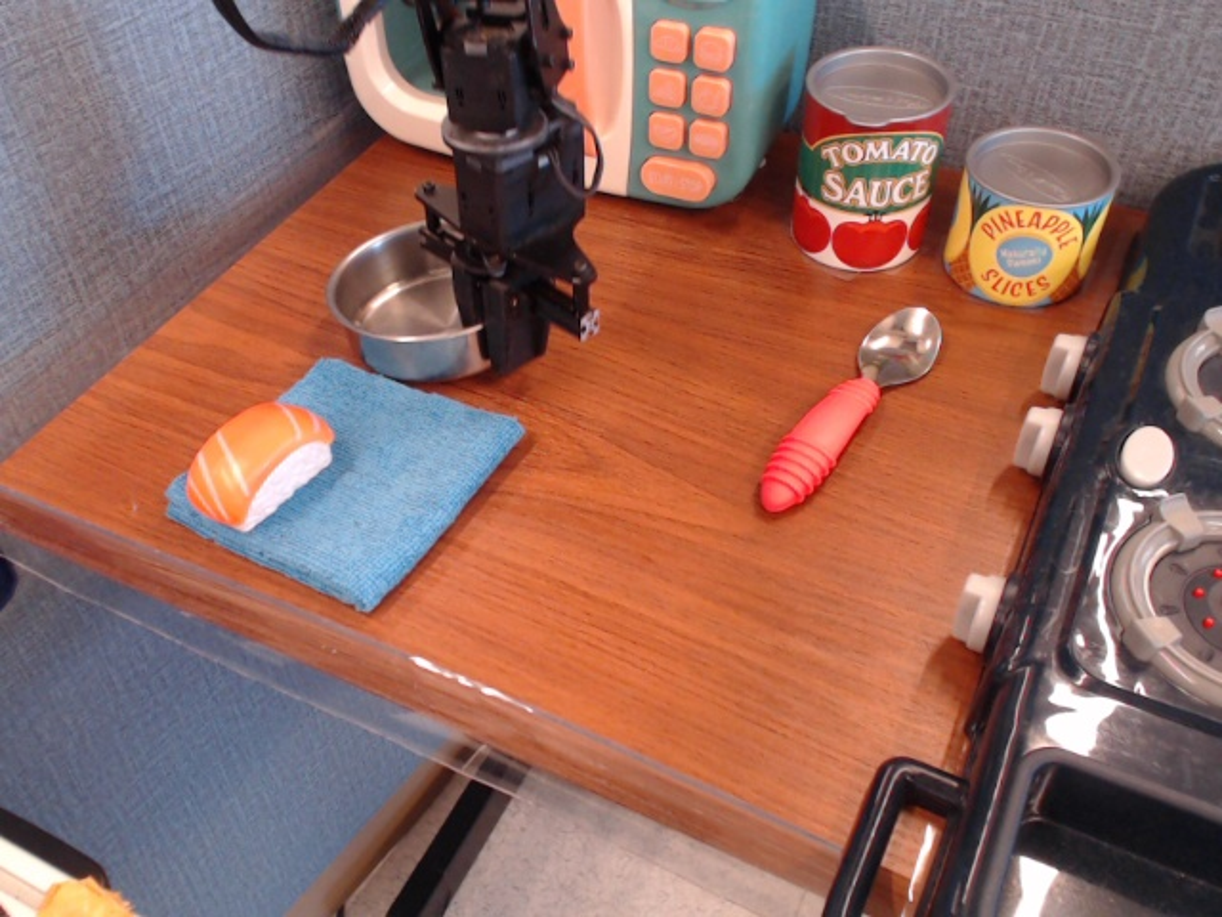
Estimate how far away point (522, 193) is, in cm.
44.6
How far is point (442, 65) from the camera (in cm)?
42.9
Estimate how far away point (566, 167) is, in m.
0.457
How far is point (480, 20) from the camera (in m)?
0.423
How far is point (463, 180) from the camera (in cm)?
45.1
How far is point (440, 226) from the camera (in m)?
0.501
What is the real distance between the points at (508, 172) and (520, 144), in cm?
1.4
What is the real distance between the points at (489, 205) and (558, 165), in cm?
3.2
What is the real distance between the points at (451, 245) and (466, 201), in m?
0.039
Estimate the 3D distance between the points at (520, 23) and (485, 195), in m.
0.064
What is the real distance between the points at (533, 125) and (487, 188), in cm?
2.9
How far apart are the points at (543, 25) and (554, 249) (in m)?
0.085
